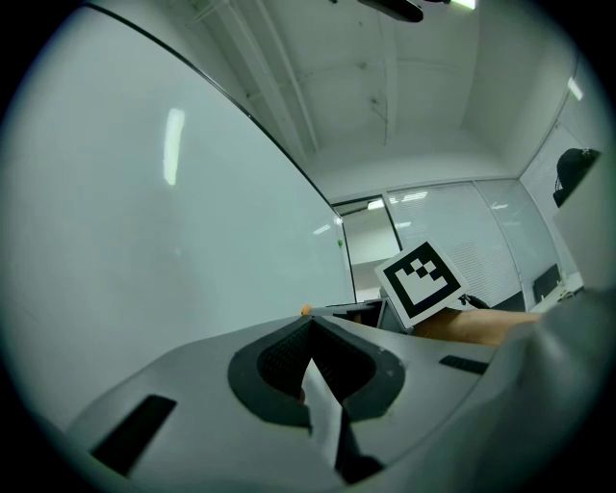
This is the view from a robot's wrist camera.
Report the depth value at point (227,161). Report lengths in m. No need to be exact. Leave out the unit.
0.18
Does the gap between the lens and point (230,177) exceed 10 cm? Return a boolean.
true
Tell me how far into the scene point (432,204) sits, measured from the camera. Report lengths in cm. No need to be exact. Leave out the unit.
118
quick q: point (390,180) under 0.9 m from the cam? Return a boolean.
false
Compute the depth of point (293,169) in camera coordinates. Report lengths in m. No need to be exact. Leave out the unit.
0.37
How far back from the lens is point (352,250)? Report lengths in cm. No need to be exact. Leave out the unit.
314
